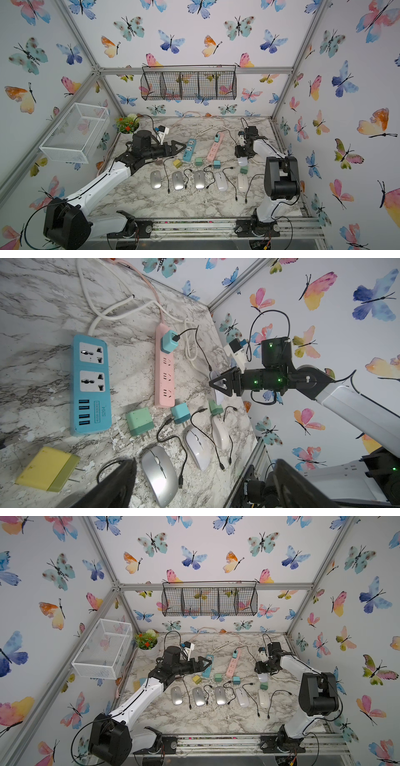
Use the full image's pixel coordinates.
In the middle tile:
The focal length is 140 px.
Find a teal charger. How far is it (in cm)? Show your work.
Position in the image: (169, 345)
Edge pixels: (162, 351), (176, 333)
Span in pixels = √((176 - 162)² + (351 - 333)²) = 23 px
Actual span ≈ 5.9 cm
Distance from the camera = focal length · actual span / span in pixels = 140 · 5.9 / 23 = 35.9 cm
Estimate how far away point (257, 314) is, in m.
0.687
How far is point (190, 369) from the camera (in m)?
0.485
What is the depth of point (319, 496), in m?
0.063
